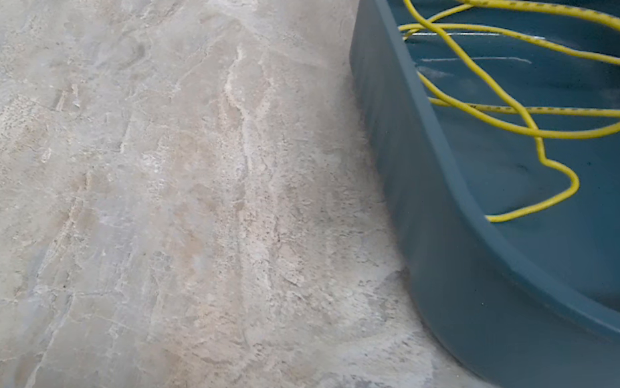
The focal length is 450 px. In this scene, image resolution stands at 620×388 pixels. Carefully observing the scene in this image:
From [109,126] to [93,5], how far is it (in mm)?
137

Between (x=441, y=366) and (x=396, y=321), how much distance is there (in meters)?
0.021

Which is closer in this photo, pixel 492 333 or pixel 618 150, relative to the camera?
pixel 492 333

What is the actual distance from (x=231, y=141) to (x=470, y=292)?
13.7 cm

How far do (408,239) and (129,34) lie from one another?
0.750ft

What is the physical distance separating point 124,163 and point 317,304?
0.119 metres

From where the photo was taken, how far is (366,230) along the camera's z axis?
224mm

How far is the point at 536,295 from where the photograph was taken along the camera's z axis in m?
0.137

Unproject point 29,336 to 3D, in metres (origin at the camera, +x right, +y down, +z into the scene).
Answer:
(-0.111, 0.054, 0.155)

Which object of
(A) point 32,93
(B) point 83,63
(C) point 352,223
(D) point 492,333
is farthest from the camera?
(B) point 83,63

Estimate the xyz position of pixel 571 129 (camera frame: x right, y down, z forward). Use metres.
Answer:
(0.123, -0.029, 0.282)

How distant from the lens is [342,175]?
24.4cm

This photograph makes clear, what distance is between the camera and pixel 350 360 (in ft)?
0.597

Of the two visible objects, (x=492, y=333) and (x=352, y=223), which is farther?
(x=352, y=223)

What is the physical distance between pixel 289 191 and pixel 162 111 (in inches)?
3.54

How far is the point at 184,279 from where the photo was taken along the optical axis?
0.615ft

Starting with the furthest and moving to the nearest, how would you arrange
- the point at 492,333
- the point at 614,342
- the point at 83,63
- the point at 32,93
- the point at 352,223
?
the point at 83,63 > the point at 32,93 > the point at 352,223 > the point at 492,333 > the point at 614,342

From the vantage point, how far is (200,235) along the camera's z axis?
0.204 meters

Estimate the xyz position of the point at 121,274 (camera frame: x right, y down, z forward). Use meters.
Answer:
(-0.082, 0.034, 0.182)

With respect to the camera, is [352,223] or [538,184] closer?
[352,223]

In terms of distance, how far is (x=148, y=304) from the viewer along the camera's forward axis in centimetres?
17.6

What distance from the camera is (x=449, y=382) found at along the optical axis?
0.611 ft

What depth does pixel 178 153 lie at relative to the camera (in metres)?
0.235
